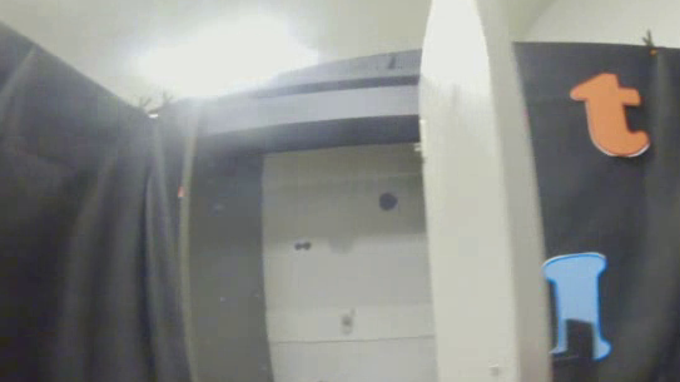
Q: How far away does the spot at 365,202 sit from the point where this was shot in inches? Round it. Answer in JSON.
A: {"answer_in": 33}
Q: How far away does the spot at 216,180 sit from the point where this was shot in inches? Round it. Answer in JSON.
A: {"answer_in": 26}
Q: How far away does the spot at 674,236 sit from the point where this was shot in inches? Round it. Answer in JSON.
A: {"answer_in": 26}
